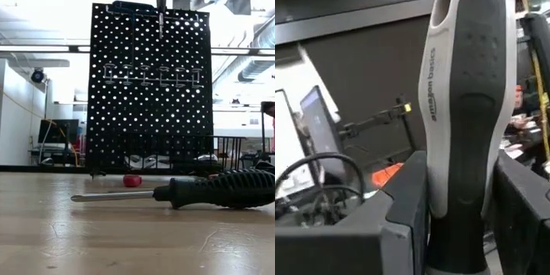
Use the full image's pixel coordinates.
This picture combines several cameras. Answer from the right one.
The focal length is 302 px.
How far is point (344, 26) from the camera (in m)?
3.27
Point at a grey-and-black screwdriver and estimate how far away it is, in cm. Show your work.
Position in the image: (467, 92)
Endpoints: (422, 119), (506, 126)
Span in the image = sqrt((506 - 422)^2 + (126 - 119)^2) = 84 px
True span ≈ 2.5 cm
Depth = focal length * true span / span in the image = 302 * 2.5 / 84 = 9.0 cm
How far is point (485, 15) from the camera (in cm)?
8.3
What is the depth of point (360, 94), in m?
3.29
